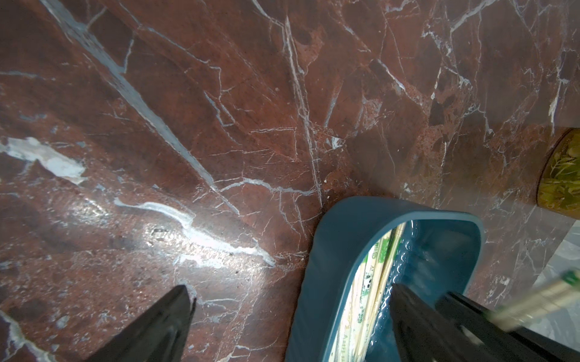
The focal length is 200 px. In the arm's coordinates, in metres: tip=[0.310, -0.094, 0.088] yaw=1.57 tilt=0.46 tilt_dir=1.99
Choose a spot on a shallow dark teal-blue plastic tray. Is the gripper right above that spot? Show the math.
Shallow dark teal-blue plastic tray: at (326, 267)
Going straight down, the gripper lands at: (248, 220)
Offset right in the picture ≈ 0.050 m
Offset up in the picture ≈ -0.031 m
Picture right, in the arm's axes = (cos(yaw), sin(yaw)) = (cos(1.57), sin(1.57)) = (0.001, 1.000)
Picture up, in the arm's axes = (-sin(yaw), cos(yaw)) = (-1.000, 0.001)
Move = offset right × picture right + offset up × picture up = 0.050 × (0.001, 1.000) + (-0.031) × (-1.000, 0.001) = (0.031, 0.050) m
New position = tip + move = (0.310, -0.094) + (0.031, 0.050) = (0.341, -0.044) m
Distance to move = √(0.031² + 0.050²) = 0.059 m
Lined up (within 0.02 m)? 0.059 ≥ 0.02, so no
